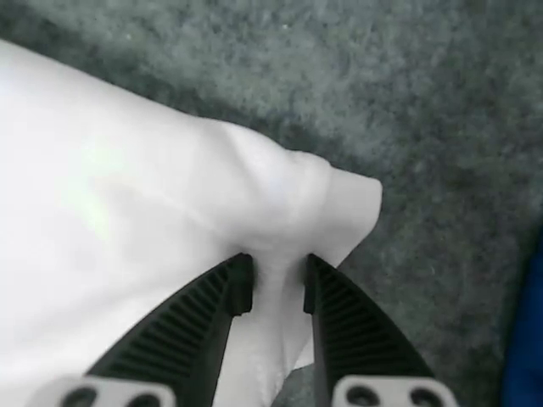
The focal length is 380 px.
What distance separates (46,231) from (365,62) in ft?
0.334

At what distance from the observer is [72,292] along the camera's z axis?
114 millimetres

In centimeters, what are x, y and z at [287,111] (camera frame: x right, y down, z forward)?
(0.2, -2.6, 10.9)

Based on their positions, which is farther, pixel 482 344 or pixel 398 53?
pixel 482 344

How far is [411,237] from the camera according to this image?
121 millimetres

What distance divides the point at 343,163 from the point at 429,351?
0.243 feet

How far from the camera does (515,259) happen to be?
0.411ft

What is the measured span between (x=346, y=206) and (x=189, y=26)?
0.065 meters

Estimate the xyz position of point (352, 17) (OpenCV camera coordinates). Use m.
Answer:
(0.019, -0.050, 0.103)

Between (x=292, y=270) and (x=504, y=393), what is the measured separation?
8.6 cm

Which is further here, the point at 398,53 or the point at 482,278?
the point at 482,278

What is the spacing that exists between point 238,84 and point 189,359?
0.071 m

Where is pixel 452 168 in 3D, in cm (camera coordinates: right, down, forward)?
(5.2, -1.1, 11.6)

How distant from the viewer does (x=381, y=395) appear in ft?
0.233

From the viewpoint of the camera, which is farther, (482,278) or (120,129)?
(482,278)

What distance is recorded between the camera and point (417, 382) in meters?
0.074

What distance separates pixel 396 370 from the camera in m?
0.081

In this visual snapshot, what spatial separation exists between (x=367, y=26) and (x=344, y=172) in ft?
0.131

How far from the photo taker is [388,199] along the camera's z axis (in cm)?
11.8

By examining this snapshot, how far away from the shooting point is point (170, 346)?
0.087m

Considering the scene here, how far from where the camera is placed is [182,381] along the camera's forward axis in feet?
0.261
